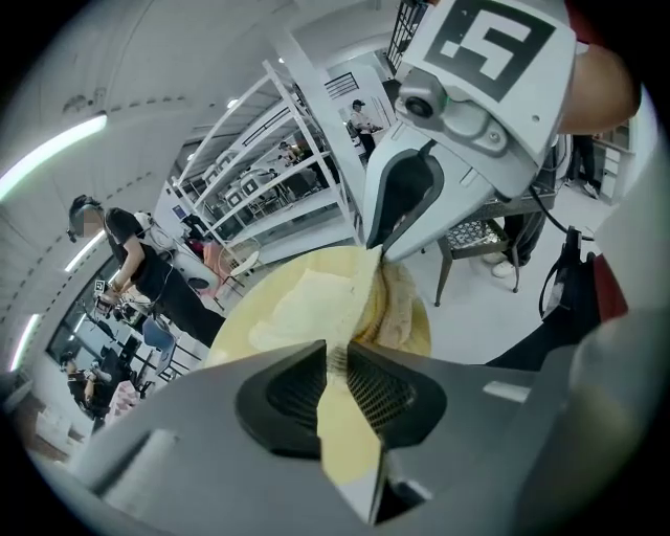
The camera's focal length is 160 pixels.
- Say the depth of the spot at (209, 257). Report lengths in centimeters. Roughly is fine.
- About 203 cm
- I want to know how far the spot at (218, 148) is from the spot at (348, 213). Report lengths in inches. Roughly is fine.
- About 79 in
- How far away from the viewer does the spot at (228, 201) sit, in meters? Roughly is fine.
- About 1.90 m
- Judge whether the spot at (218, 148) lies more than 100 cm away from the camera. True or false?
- True
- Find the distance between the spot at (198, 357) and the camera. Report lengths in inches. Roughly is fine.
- About 62 in
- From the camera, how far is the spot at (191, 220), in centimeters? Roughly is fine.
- About 397 cm
